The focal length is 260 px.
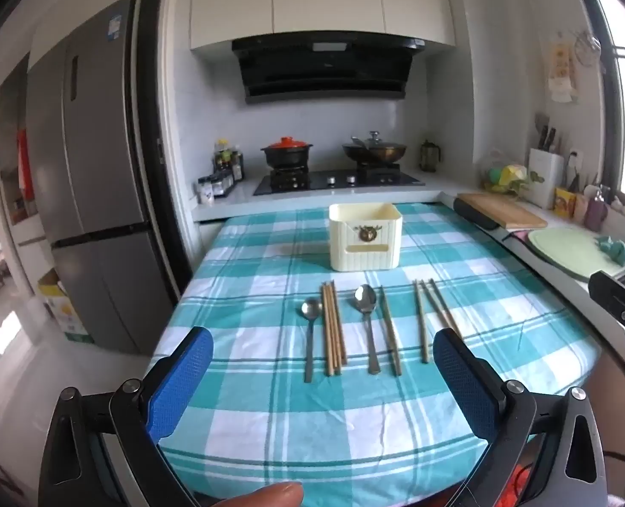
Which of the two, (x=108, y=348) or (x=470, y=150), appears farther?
(x=108, y=348)

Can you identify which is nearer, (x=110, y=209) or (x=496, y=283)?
(x=496, y=283)

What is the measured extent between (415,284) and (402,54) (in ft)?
3.91

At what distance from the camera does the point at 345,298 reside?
1.692 ft

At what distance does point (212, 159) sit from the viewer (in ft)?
4.12

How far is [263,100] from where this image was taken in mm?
1222

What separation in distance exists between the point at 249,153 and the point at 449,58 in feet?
4.09

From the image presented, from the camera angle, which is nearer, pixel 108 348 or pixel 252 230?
pixel 252 230

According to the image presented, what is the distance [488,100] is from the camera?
0.88 m

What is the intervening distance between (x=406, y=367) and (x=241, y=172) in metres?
1.30

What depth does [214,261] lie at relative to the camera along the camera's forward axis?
0.69 m

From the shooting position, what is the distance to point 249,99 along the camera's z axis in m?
1.21

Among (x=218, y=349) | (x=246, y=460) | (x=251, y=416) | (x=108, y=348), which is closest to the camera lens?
(x=246, y=460)

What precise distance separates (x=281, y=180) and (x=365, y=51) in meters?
0.80

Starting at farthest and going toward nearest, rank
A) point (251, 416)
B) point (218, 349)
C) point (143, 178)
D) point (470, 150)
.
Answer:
point (470, 150), point (143, 178), point (218, 349), point (251, 416)

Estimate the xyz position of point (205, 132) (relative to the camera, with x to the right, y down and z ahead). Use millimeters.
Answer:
(-535, -598, 1133)

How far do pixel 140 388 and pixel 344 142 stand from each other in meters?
1.55

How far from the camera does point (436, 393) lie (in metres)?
0.30

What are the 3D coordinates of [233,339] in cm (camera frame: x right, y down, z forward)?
(-13.9, 15.1, 42.9)

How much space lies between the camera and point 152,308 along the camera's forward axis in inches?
43.06

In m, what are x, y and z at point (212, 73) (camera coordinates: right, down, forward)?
(-0.572, -1.006, 1.148)

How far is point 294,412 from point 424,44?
1434 mm

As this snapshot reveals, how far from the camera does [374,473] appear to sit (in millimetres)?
213
